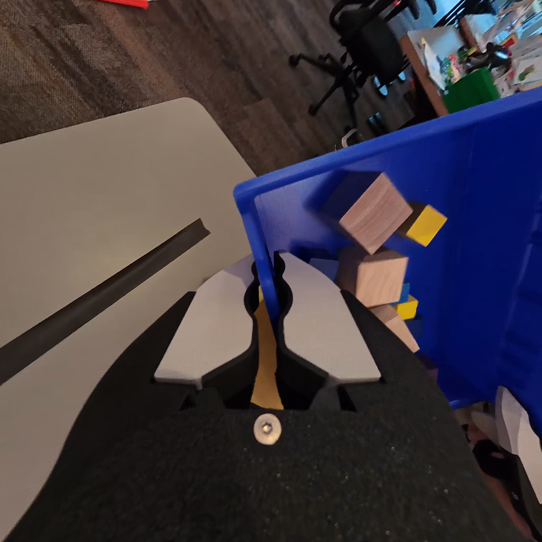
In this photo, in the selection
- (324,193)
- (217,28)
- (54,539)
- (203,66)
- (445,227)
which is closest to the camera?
(54,539)

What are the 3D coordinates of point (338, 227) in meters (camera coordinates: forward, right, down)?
(0.158, 0.047, -0.030)

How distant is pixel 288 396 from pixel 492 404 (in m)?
0.23

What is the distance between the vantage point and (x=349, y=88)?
1668 millimetres

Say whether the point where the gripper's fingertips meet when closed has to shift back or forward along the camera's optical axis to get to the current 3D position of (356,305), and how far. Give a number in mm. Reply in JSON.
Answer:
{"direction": "back", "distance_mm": 56}

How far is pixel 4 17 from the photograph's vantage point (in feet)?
2.66

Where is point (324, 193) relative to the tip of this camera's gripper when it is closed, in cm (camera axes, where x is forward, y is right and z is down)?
(2.0, 4.0, -4.6)

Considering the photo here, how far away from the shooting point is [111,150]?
0.27 m

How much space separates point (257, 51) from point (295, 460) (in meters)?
2.08

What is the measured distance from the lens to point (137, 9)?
1.10 metres

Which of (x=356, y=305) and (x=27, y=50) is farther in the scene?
(x=27, y=50)

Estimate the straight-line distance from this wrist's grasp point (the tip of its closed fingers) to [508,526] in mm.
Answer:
124

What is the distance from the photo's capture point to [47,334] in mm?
205

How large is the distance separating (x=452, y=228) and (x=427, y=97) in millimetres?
1182

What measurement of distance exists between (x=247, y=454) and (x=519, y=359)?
0.904 feet

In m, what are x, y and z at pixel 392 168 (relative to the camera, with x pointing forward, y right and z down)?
(0.166, 0.089, -0.075)

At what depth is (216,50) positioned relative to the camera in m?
1.31

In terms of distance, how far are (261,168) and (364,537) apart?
1.41m

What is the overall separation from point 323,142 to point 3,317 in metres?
1.87

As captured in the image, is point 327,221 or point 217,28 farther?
point 217,28

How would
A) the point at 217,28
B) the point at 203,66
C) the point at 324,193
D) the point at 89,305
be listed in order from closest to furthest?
1. the point at 324,193
2. the point at 89,305
3. the point at 203,66
4. the point at 217,28

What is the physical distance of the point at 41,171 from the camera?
0.753 ft

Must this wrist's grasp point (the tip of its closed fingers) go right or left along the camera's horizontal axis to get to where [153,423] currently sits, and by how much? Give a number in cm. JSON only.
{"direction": "left", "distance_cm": 2.6}

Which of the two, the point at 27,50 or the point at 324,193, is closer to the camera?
the point at 324,193

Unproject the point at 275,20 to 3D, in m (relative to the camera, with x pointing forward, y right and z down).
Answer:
(1.681, 0.030, -1.850)

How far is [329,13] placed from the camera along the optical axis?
7.060 feet

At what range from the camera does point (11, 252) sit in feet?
0.67
